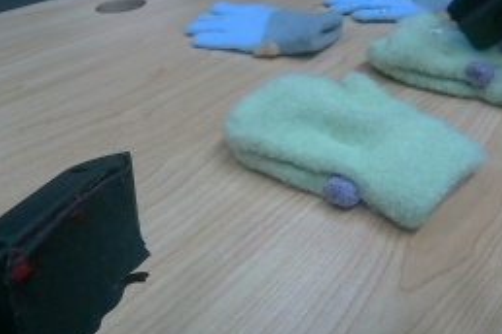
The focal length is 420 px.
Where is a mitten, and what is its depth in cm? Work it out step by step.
Pixel: (343, 142)
Edge pixels: (247, 95), (454, 185)
Apparent size = sqrt((454 - 247)^2 + (185 - 95)^2) = 226 px
Physical size ≈ 10.4 cm
Depth = focal length * physical size / apparent size = 420 * 10.4 / 226 = 19.3 cm
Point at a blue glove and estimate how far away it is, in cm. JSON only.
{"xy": [263, 30], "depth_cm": 32.2}
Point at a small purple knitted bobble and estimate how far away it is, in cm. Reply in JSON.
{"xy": [341, 191], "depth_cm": 17.4}
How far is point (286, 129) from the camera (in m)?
0.192
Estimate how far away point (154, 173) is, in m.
0.205
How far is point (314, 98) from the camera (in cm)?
20.8
